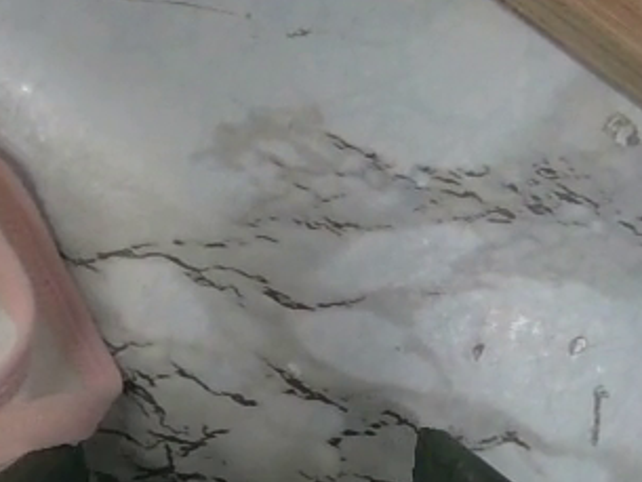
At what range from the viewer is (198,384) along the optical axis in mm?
150

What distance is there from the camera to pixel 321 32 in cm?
15.0

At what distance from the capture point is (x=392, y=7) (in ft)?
0.496

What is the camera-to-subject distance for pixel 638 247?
0.155 m

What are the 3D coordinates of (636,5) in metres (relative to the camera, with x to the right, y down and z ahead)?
(0.051, -0.038, 0.142)

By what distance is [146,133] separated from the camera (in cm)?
14.9

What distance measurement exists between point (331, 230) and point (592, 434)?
0.205ft

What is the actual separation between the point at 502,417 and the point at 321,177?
2.19 inches

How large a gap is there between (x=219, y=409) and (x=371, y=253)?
4.0cm

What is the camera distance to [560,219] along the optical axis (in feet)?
0.504

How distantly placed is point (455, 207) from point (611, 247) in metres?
0.030

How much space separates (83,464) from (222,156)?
59 mm

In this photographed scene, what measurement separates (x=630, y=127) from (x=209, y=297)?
8.2 cm

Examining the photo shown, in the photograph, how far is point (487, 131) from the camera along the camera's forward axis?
15.3cm

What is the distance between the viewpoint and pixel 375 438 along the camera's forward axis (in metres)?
0.152

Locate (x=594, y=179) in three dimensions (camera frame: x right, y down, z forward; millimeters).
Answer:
(49, -11, 154)

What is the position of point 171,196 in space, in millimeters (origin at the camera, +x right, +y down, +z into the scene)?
(-27, -8, 149)

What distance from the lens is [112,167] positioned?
14.8 centimetres
